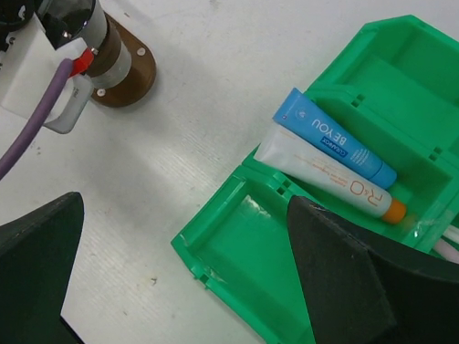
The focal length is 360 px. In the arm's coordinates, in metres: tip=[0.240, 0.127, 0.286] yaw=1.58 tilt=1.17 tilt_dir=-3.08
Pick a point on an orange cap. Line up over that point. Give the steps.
Orange cap: at (394, 214)
Where the gripper would land: (216, 246)
Offset right in the image ~ 0.191 m
Offset up in the image ~ 0.029 m
Image right, in the arm's axes = (cos(yaw), sin(yaw)) = (cos(1.58), sin(1.58)) = (-0.009, 1.000)
Image up, in the arm's axes = (-sin(yaw), cos(yaw)) = (-1.000, -0.009)
Move = offset right * image right + offset up * image up = 0.191 * (-0.009, 1.000) + 0.029 * (-1.000, -0.009) = (-0.031, 0.191) m
New position = tip + move = (0.240, 0.127) + (-0.031, 0.191) = (0.209, 0.318) m
Distance to move = sqrt((-0.031)**2 + 0.191**2) = 0.193 m
Lined up already (within 0.02 m)? 0.193 >= 0.02, so no
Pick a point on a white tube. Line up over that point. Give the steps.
White tube: at (282, 151)
Where the gripper would land: (216, 246)
Offset right in the image ~ 0.076 m
Offset up in the image ~ 0.097 m
Image right, in the arm's axes = (cos(yaw), sin(yaw)) = (cos(1.58), sin(1.58)) = (-0.009, 1.000)
Image up, in the arm's axes = (-sin(yaw), cos(yaw)) = (-1.000, -0.009)
Move = offset right * image right + offset up * image up = 0.076 * (-0.009, 1.000) + 0.097 * (-1.000, -0.009) = (-0.098, 0.075) m
New position = tip + move = (0.240, 0.127) + (-0.098, 0.075) = (0.142, 0.202) m
Distance to move = sqrt((-0.098)**2 + 0.075**2) = 0.123 m
Lined up already (within 0.02 m)? 0.123 >= 0.02, so no
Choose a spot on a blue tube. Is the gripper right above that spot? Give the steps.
Blue tube: at (298, 114)
Where the gripper would land: (216, 246)
Offset right in the image ~ 0.096 m
Offset up in the image ~ 0.138 m
Image right, in the arm's axes = (cos(yaw), sin(yaw)) = (cos(1.58), sin(1.58)) = (-0.009, 1.000)
Image up, in the arm's axes = (-sin(yaw), cos(yaw)) = (-1.000, -0.009)
Move = offset right * image right + offset up * image up = 0.096 * (-0.009, 1.000) + 0.138 * (-1.000, -0.009) = (-0.139, 0.095) m
New position = tip + move = (0.240, 0.127) + (-0.139, 0.095) = (0.101, 0.222) m
Distance to move = sqrt((-0.139)**2 + 0.095**2) = 0.168 m
Lined up (within 0.02 m)? 0.168 >= 0.02, so no
